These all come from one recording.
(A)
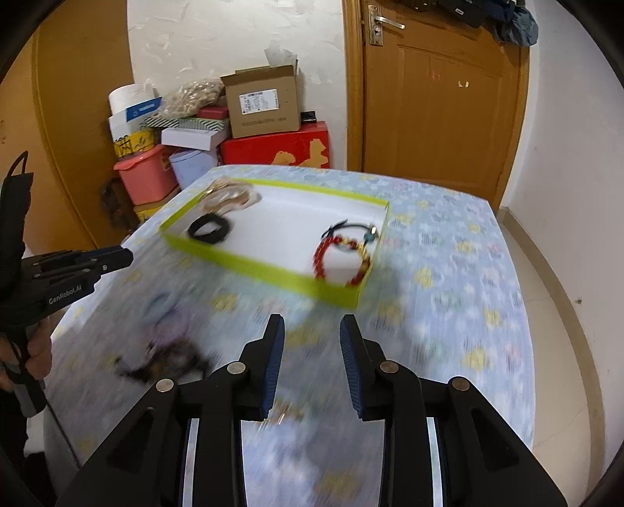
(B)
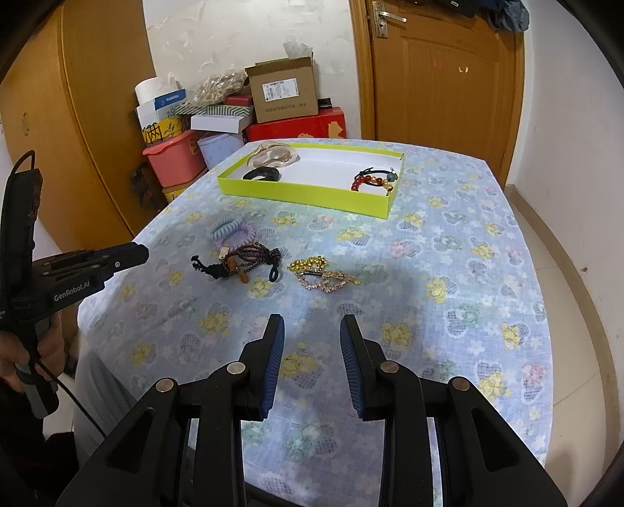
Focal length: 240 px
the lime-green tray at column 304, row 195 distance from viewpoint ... 31 centimetres.
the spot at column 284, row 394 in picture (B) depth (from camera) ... 16 centimetres.
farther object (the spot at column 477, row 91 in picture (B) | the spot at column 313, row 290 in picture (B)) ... The spot at column 477, row 91 in picture (B).
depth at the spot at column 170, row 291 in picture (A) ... 24 centimetres.
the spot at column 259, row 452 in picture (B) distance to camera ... 13 centimetres.
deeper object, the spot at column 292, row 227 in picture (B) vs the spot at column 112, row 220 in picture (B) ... The spot at column 112, row 220 in picture (B).
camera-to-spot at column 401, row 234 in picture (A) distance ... 29 centimetres.
